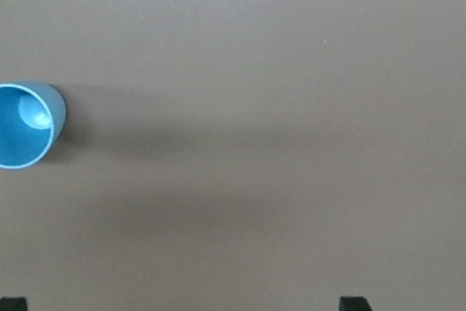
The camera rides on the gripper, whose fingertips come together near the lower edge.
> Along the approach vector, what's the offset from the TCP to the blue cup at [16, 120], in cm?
39.6 centimetres from the fingertips.
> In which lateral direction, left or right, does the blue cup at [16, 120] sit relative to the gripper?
I'd say left.
